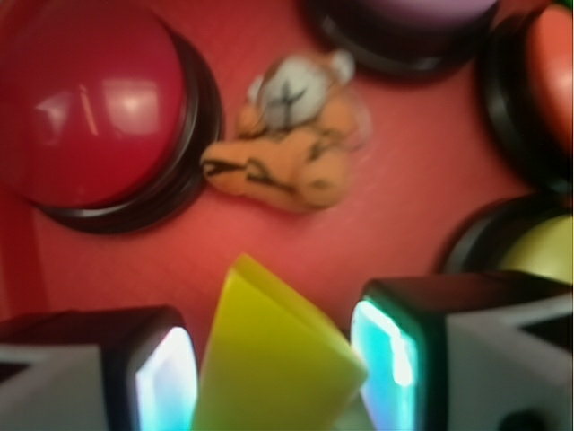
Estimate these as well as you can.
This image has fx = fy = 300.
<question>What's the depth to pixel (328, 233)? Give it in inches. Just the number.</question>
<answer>4.7</answer>
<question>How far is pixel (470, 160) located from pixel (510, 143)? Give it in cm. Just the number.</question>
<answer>1.6</answer>
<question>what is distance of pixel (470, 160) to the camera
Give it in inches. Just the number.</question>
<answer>4.7</answer>
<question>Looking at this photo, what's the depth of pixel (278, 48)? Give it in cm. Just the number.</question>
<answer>12.0</answer>
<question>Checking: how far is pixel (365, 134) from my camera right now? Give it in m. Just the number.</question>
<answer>0.120</answer>
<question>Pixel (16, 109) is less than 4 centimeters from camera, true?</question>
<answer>No.</answer>
